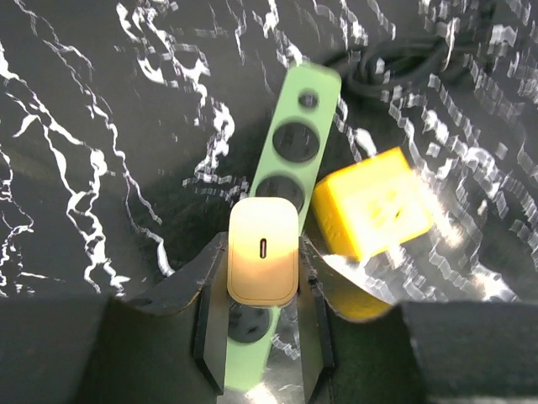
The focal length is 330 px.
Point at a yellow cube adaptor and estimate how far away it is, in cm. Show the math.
Position in the image: (368, 206)
Edges: (353, 165), (387, 249)
Apparent span = √((387 - 353)² + (249 - 165)²) = 91 px
Physical span ≈ 6.0 cm
Distance = focal length · physical span / apparent span = 330 · 6.0 / 91 = 21.8 cm
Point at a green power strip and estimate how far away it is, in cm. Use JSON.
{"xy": [294, 147], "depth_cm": 24.8}
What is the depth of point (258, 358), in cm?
22.5
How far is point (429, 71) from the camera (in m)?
0.293
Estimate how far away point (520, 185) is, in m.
0.299
